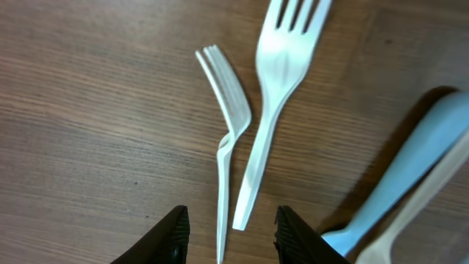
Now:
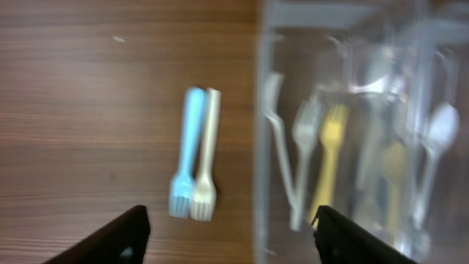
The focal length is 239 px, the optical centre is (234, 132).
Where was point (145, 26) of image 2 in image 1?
out of view
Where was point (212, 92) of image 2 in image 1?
out of view
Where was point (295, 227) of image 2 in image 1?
out of view
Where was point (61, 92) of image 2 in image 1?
[156, 33]
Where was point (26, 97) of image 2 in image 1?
[80, 30]
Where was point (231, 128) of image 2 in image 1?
out of view
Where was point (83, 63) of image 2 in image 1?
out of view
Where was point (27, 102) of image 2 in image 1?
[83, 42]
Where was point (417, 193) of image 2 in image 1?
out of view
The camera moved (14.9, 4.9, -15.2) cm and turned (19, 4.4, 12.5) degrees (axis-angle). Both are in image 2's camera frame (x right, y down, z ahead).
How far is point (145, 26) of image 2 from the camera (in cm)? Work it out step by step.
In image 1: out of view, so can't triangulate
Depth ≈ 27.3 cm
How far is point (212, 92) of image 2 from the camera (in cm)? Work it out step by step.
In image 1: out of view, so can't triangulate
Depth ≈ 28.7 cm
